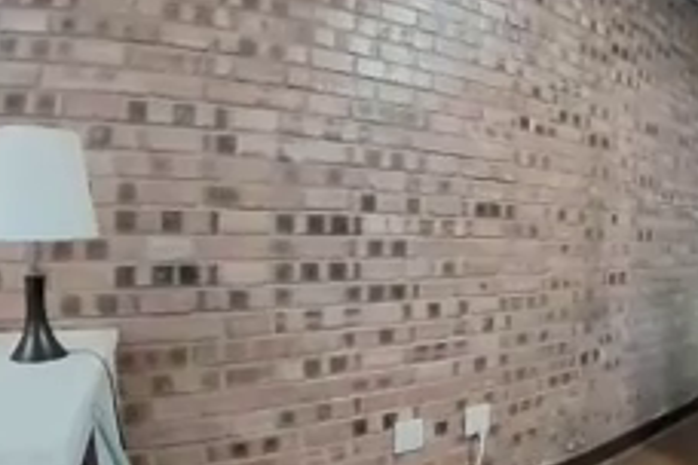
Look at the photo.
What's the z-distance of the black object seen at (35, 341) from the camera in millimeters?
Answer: 597
